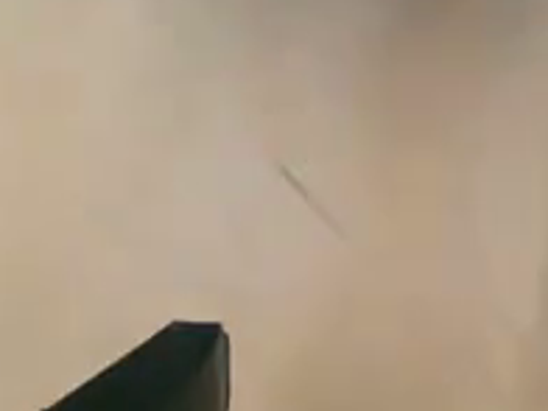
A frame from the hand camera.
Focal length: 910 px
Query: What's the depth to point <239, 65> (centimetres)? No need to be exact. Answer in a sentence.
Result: In this image, the depth of point <239, 65> is roughly 18 centimetres.
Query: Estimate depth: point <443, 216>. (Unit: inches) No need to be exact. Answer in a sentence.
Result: In this image, the depth of point <443, 216> is roughly 7 inches.
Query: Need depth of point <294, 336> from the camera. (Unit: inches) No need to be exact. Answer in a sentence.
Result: From the viewpoint of this photo, point <294, 336> is 7 inches away.
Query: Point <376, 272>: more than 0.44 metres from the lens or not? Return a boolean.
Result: False
